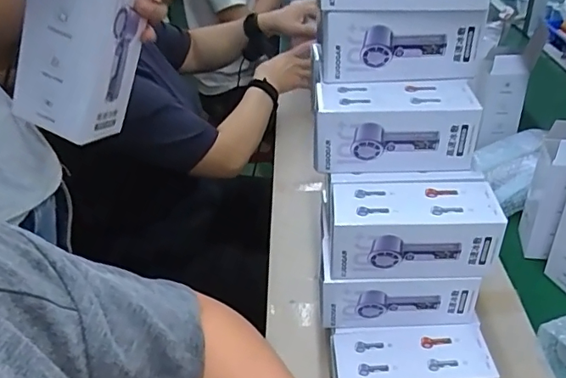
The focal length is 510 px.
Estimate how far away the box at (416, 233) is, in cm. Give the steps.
Endpoints: (328, 226), (506, 226)
Physical size ≈ 18.2 cm
Size in pixels = 506 − 328 = 178 px
Depth = focal length × physical size ÷ size in pixels = 510 × 18.2 ÷ 178 = 52.1 cm
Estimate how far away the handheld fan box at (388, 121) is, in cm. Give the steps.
Endpoints: (314, 128), (479, 125)
Physical size ≈ 17.4 cm
Size in pixels = √((479 − 314)² + (128 − 125)²) = 165 px
Depth = focal length × physical size ÷ size in pixels = 510 × 17.4 ÷ 165 = 53.8 cm
